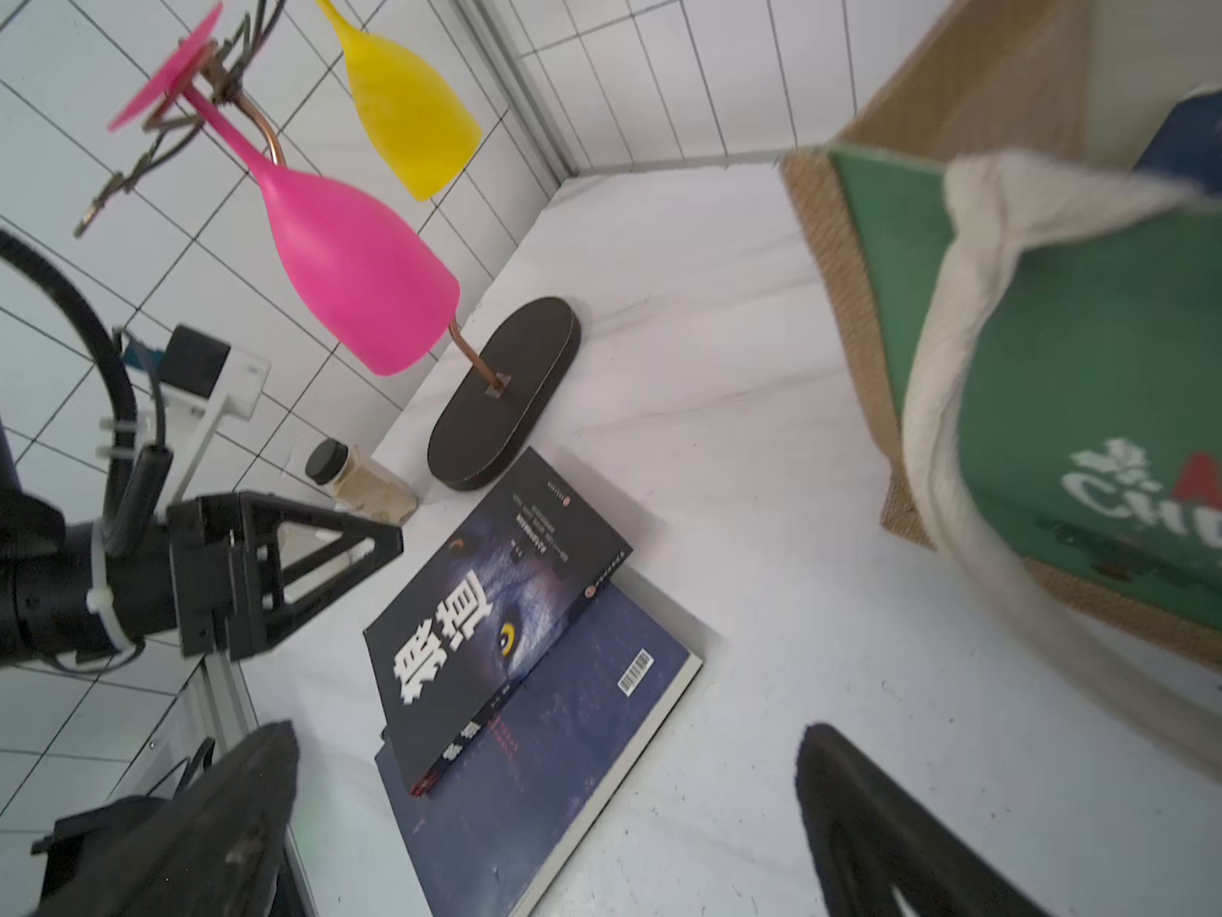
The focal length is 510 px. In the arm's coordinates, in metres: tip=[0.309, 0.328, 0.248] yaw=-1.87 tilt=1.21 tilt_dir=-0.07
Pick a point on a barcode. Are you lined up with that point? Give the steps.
Barcode: at (638, 666)
Where the gripper would land if lowered vertically: (793, 847)
Error right in the image ≈ -0.060 m
Error up in the image ≈ 0.082 m
Image right, in the arm's axes = (cos(yaw), sin(yaw)) = (cos(-1.87), sin(-1.87)) = (-0.295, -0.956)
Image up, in the arm's axes = (-sin(yaw), cos(yaw)) = (0.956, -0.295)
Move = error right · image right + error up · image up = -0.060 · (-0.295, -0.956) + 0.082 · (0.956, -0.295) = (0.096, 0.033) m
Target = tip + move = (0.309, 0.328) + (0.096, 0.033) = (0.405, 0.361) m
Distance to move = √(0.096² + 0.033²) = 0.102 m
Lined up (within 0.02 m)? 0.102 ≥ 0.02, so no
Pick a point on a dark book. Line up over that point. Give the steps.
Dark book: at (516, 571)
Where the gripper would land if lowered vertically: (793, 847)
Error right in the image ≈ -0.140 m
Error up in the image ≈ 0.155 m
Image right, in the arm's axes = (cos(yaw), sin(yaw)) = (cos(-1.87), sin(-1.87)) = (-0.295, -0.956)
Image up, in the arm's axes = (-sin(yaw), cos(yaw)) = (0.956, -0.295)
Move = error right · image right + error up · image up = -0.140 · (-0.295, -0.956) + 0.155 · (0.956, -0.295) = (0.189, 0.088) m
Target = tip + move = (0.309, 0.328) + (0.189, 0.088) = (0.498, 0.416) m
Distance to move = √(0.189² + 0.088²) = 0.208 m
Lined up already (within 0.02 m)? 0.208 ≥ 0.02, so no
